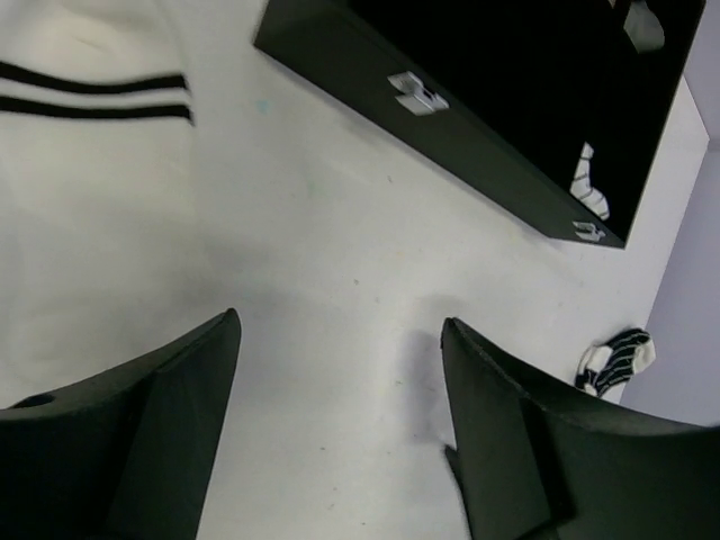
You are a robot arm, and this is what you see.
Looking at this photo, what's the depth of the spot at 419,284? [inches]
14 inches
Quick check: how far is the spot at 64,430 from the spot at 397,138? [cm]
28 centimetres
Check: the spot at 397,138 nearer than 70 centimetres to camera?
Yes
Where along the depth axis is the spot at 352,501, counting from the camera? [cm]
36 centimetres
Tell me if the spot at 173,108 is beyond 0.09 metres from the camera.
Yes
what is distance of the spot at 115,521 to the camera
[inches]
3 inches
